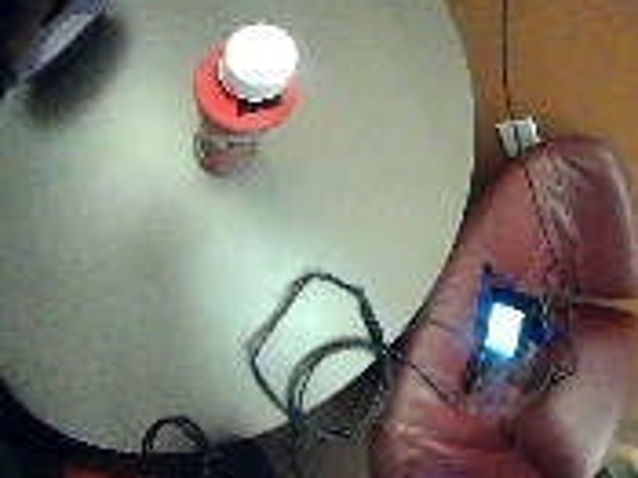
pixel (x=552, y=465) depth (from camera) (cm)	37.0
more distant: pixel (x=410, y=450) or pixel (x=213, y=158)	pixel (x=410, y=450)
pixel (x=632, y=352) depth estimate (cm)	39.9
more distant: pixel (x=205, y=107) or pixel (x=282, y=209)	pixel (x=282, y=209)
